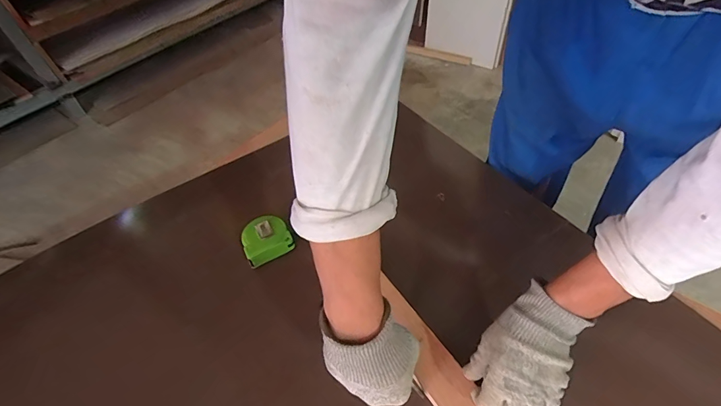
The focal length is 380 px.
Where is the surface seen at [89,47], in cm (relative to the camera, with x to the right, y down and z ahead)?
(-111.8, -64.3, 162.3)

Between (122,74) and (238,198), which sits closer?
(238,198)

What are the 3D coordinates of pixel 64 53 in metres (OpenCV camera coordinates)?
(-1.182, -0.598, 1.574)

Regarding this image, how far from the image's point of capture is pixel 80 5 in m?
1.528

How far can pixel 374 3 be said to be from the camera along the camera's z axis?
24.0 centimetres

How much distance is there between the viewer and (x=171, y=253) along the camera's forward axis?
0.707m

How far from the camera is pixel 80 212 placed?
1.302m

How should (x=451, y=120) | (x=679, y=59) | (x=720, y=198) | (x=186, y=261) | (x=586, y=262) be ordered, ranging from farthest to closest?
(x=451, y=120), (x=186, y=261), (x=679, y=59), (x=586, y=262), (x=720, y=198)

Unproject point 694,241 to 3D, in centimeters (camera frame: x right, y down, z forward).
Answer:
(26.0, 3.0, 28.0)

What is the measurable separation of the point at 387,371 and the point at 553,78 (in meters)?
0.459

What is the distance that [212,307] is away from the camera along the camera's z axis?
718 mm

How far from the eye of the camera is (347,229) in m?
0.288

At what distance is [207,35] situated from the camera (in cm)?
188.9

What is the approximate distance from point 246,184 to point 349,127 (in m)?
0.563

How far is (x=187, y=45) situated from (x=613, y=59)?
185.8cm

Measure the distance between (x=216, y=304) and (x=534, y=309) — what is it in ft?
1.857

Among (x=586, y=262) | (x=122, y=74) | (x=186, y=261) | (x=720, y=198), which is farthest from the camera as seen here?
(x=122, y=74)

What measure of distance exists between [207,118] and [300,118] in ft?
4.879

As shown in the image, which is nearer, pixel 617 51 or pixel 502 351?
pixel 502 351

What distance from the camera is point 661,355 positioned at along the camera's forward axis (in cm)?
56.1

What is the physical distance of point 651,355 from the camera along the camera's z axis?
0.568 metres

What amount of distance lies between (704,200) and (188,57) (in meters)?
1.974

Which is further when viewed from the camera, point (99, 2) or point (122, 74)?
point (122, 74)
